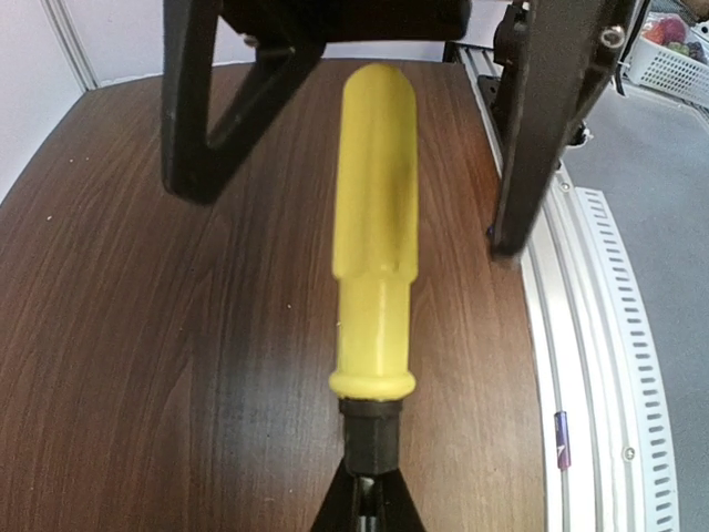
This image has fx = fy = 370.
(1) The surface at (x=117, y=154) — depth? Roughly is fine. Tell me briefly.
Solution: The camera is 41 cm from the surface at (x=117, y=154).
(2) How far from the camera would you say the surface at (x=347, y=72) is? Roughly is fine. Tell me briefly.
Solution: Estimated at 49 cm.
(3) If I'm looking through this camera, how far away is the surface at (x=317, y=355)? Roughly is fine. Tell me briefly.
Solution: Approximately 27 cm.
